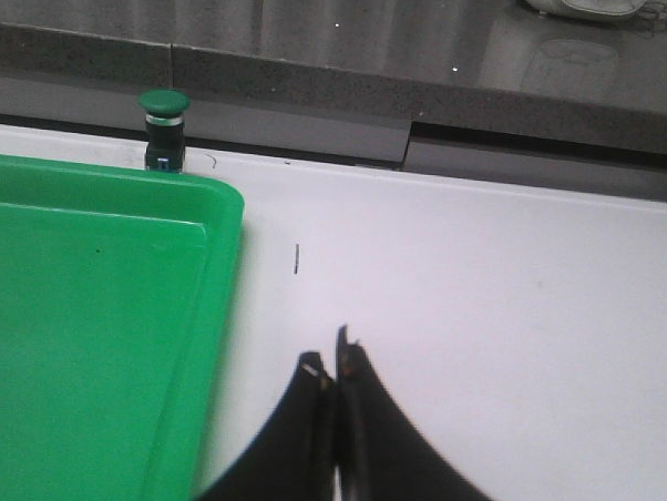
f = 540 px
<question>Judging by depth only, is the spot at pixel x=543, y=429 nearer to the viewer than the spot at pixel x=174, y=114? Format: JSON</question>
<answer>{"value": true}</answer>
<question>Which one is more in the foreground, the spot at pixel x=248, y=256 or the spot at pixel x=38, y=337? Format: JSON</question>
<answer>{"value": "spot at pixel x=38, y=337"}</answer>
<question>What's the z-distance of the spot at pixel x=274, y=222 from the camera (inches)? Round it. Format: JSON</question>
<answer>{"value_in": 17}</answer>
<question>Distance from the spot at pixel x=248, y=256 to the spot at pixel x=174, y=114 (inches)? Round it. Format: JSON</question>
<answer>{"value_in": 5}</answer>
<question>what depth is the spot at pixel x=124, y=171 at
Use inches. Round it. Format: JSON</question>
<answer>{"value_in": 16}</answer>
